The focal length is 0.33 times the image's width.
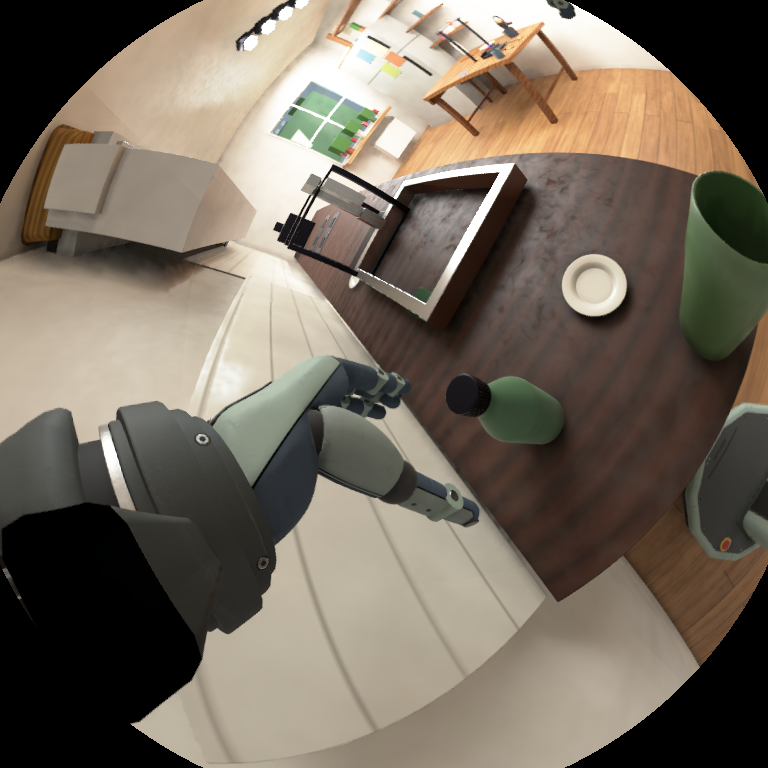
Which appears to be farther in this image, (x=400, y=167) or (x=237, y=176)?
(x=400, y=167)

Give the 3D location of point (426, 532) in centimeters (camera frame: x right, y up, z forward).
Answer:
(5.1, -17.8, 26.9)

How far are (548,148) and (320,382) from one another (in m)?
2.509

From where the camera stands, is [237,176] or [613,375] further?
[237,176]

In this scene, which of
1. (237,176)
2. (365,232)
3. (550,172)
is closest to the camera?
(550,172)

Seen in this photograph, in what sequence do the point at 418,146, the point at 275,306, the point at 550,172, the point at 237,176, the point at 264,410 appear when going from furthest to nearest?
the point at 418,146
the point at 237,176
the point at 275,306
the point at 550,172
the point at 264,410

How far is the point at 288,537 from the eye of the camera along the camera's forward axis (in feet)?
0.617

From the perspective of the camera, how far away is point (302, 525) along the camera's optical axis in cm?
20.7

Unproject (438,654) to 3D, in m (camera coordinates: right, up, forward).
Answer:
(0.048, -0.236, 0.129)

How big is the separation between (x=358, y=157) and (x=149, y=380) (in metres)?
4.434

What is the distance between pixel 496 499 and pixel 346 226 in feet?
5.103

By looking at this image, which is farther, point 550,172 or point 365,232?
point 365,232

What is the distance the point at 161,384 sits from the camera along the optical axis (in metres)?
0.358

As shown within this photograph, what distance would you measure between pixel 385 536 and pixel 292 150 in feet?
14.819

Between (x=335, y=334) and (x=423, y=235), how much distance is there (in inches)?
16.08

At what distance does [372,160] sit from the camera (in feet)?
9.952

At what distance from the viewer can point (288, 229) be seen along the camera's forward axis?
7.527 ft

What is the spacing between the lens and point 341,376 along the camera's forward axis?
0.110 meters

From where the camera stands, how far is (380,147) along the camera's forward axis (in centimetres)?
274.3

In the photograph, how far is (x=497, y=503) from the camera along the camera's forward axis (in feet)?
1.128

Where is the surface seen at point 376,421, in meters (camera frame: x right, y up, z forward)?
(-0.013, -0.066, 0.448)

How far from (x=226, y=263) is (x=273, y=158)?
278.1cm

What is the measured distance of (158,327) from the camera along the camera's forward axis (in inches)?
18.96
